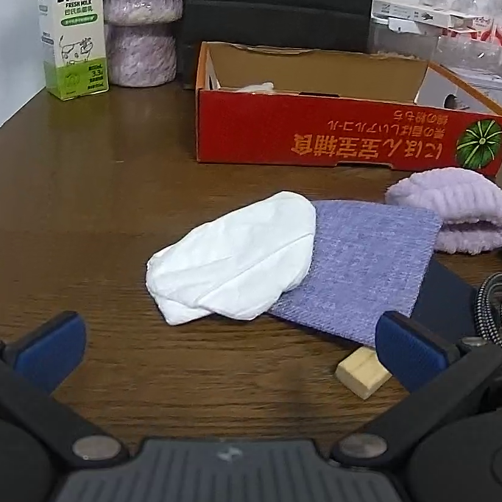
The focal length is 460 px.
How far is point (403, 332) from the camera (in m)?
0.119
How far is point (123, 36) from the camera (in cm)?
59.4
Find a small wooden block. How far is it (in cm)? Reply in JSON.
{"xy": [363, 373], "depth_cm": 20.9}
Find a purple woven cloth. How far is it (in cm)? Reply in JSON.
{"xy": [362, 267], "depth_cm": 25.1}
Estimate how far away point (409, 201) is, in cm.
31.1
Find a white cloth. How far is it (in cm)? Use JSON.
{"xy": [234, 264], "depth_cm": 26.3}
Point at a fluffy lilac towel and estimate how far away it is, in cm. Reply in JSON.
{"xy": [456, 212], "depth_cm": 29.4}
